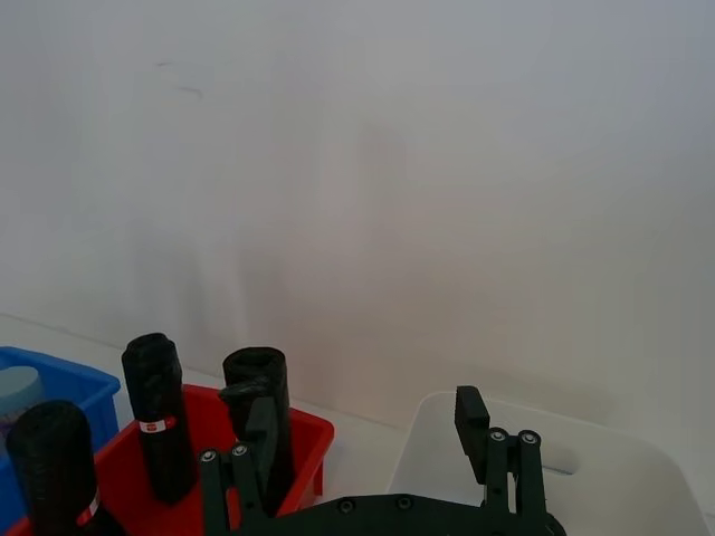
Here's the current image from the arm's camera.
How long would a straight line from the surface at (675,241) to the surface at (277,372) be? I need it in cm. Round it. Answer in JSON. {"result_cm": 32}
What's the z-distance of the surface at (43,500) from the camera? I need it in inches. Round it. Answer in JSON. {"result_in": 11}
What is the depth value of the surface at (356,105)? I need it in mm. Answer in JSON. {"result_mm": 389}
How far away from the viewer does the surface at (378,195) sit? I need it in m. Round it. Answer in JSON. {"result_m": 0.41}
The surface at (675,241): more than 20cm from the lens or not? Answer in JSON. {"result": true}
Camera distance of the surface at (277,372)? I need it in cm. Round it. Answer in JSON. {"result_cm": 33}
